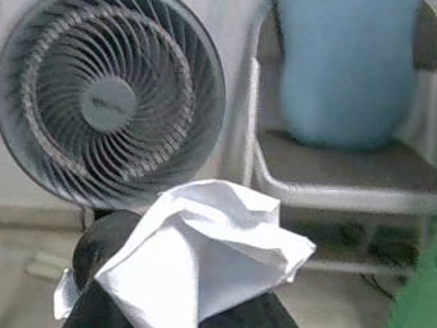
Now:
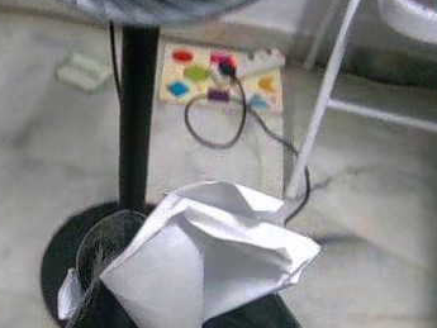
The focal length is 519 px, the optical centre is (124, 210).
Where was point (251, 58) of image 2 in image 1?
hidden
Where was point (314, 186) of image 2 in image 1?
out of view
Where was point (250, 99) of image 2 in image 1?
hidden
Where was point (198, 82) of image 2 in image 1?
hidden
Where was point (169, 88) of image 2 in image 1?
hidden
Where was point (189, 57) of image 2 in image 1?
hidden
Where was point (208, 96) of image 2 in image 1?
hidden
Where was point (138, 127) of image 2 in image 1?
hidden
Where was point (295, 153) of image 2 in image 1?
hidden
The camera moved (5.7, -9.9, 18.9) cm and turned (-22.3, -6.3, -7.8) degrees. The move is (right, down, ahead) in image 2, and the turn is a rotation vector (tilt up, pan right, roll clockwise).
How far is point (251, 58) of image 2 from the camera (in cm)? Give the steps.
Match in image 1: hidden, so can't triangulate
Depth: about 115.6 cm
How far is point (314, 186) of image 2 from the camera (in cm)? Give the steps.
Match in image 1: out of view, so can't triangulate
Depth: about 96.4 cm
